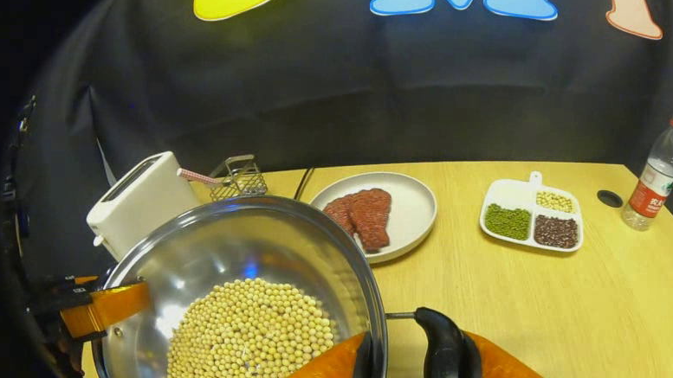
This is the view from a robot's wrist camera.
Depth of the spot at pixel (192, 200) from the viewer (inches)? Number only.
20.4

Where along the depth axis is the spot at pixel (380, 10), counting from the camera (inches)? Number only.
16.3

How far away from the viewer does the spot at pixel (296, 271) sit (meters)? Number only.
0.221

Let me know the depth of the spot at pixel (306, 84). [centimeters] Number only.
53.8

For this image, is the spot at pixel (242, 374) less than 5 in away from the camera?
No

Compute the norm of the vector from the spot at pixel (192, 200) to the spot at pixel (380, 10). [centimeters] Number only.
53.7

